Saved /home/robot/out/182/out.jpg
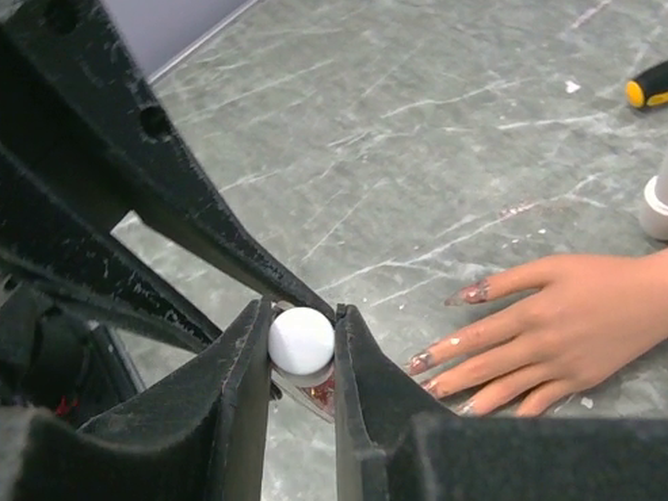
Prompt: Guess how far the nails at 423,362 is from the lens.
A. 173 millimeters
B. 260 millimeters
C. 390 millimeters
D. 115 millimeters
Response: C.

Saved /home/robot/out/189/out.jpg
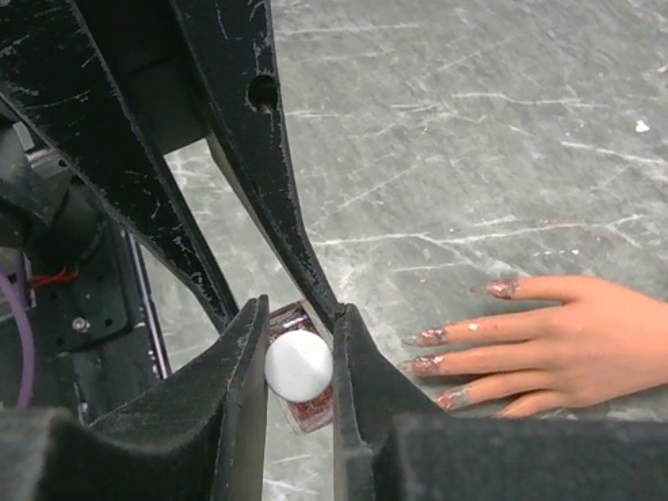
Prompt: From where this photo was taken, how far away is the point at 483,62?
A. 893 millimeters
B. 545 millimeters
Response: B.

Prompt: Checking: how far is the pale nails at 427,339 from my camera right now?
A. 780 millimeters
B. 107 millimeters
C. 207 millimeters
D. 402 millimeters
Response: D.

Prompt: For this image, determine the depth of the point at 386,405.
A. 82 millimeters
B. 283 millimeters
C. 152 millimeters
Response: A.

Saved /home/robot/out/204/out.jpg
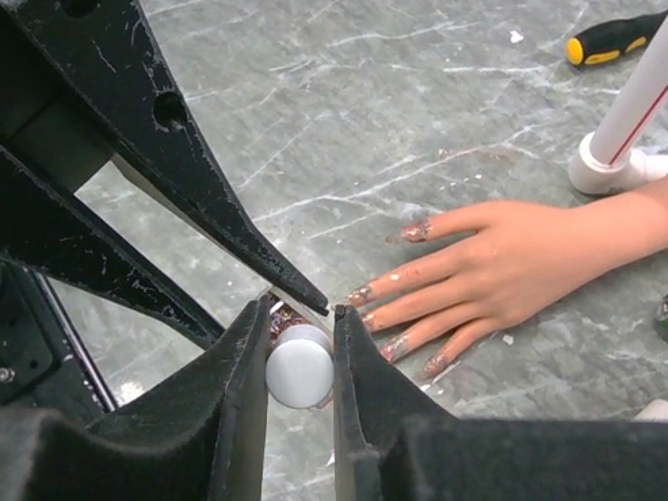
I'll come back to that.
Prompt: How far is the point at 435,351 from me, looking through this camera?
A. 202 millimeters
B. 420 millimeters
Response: B.

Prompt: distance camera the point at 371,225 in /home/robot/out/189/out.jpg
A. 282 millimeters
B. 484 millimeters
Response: B.

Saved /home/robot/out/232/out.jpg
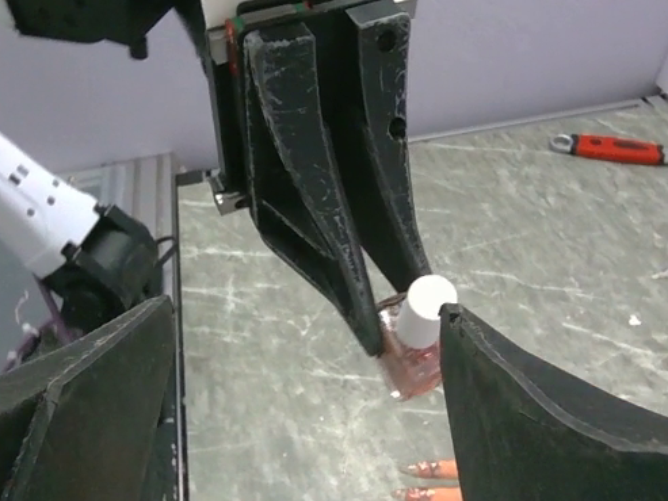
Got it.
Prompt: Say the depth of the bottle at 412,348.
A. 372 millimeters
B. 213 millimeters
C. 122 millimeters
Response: B.

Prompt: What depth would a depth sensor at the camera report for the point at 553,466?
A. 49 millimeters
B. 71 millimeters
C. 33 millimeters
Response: B.

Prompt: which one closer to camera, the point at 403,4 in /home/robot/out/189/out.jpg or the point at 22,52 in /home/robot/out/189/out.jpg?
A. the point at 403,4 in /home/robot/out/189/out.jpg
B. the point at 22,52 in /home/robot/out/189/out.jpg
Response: B.

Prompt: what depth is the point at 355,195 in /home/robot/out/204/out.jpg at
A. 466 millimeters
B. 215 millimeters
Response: A.

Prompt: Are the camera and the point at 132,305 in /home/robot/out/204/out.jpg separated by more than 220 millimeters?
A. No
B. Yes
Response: A.

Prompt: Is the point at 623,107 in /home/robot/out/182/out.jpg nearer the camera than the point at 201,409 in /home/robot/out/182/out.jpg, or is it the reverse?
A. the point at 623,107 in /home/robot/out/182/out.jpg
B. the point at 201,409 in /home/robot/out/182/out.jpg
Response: B.

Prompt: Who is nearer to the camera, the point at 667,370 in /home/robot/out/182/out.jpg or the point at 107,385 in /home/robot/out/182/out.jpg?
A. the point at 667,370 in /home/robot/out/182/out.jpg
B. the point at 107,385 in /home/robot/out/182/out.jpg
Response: A.

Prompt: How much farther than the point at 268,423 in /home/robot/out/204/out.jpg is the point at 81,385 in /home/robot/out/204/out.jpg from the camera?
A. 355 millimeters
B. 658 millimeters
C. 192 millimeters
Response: A.

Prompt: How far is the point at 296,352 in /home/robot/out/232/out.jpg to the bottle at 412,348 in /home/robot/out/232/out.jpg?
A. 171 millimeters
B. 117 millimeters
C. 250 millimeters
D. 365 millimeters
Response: D.

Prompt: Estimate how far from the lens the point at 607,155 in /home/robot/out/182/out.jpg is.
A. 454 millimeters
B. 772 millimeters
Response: A.

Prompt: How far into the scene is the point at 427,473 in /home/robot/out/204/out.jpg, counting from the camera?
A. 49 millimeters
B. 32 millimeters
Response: B.

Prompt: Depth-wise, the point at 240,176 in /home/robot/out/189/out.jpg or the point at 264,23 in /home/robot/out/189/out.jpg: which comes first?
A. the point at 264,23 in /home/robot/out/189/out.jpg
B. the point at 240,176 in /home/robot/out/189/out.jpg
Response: A.

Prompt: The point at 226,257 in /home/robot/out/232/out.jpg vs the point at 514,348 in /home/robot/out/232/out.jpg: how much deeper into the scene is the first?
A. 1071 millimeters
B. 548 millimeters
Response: B.

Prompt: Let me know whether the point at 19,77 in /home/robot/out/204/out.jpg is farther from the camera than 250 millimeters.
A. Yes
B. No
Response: B.

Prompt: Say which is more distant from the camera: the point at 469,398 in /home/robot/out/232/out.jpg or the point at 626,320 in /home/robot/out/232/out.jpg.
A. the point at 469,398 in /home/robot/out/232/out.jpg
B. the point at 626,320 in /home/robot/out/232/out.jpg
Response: B.

